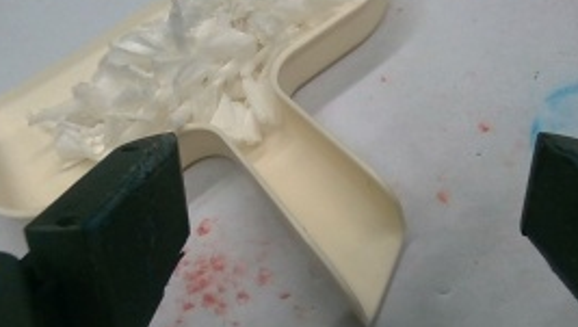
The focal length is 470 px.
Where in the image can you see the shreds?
[200,44]

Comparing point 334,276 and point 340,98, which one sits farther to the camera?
point 340,98

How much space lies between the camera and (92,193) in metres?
0.080

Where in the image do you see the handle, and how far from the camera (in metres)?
(338, 202), 0.151 metres

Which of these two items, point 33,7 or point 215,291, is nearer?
point 215,291

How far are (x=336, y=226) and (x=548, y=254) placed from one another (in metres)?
0.067

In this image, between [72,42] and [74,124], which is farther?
[72,42]

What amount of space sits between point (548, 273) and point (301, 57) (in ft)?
0.352

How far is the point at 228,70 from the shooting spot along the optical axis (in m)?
0.171

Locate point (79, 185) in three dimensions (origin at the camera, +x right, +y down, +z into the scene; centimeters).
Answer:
(-3.6, 0.4, 8.4)

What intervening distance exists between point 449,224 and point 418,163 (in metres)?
0.024

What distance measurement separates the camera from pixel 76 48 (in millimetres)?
238

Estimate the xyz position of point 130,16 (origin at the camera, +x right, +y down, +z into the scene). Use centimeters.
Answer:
(-7.6, -7.1, 24.1)

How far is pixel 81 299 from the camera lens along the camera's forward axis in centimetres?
7.2

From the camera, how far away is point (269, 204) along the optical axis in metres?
0.158

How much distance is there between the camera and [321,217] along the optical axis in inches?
5.91

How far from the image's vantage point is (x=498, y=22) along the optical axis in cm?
17.5

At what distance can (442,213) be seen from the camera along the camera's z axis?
0.139 m

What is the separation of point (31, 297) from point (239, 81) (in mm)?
116
